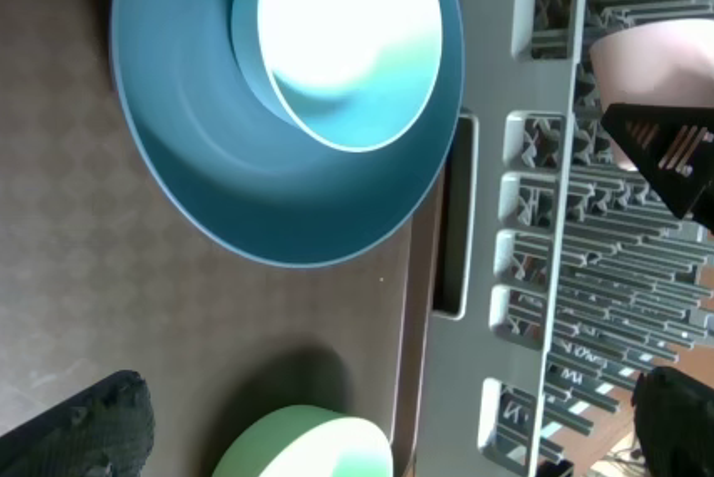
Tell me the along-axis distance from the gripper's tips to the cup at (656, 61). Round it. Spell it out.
Twenty-six centimetres
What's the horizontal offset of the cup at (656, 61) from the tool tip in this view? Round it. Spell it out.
Sixteen centimetres to the right
